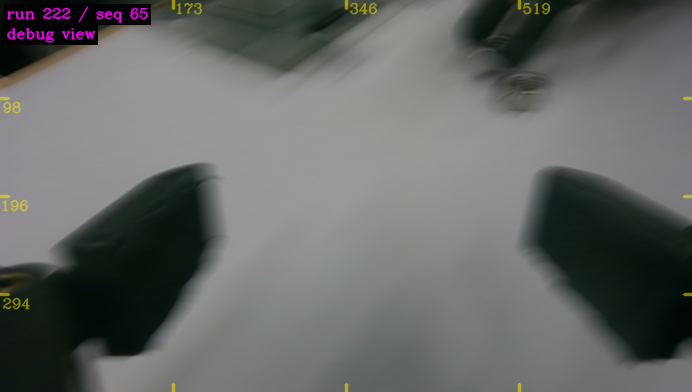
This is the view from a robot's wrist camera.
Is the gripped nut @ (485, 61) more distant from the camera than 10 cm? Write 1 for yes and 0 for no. 1
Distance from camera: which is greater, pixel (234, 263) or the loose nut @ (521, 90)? loose nut @ (521, 90)
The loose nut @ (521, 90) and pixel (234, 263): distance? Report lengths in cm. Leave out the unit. 17.8
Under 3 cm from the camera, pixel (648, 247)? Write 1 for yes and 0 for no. 0
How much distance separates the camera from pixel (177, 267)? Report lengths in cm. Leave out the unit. 8.0
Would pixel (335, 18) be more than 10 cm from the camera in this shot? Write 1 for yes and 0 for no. 1
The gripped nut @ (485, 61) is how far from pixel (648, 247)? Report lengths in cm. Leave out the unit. 18.1
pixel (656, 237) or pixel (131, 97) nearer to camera pixel (656, 237)
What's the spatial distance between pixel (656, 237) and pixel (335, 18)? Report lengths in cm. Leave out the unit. 23.0
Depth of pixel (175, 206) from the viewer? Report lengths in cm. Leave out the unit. 7.8
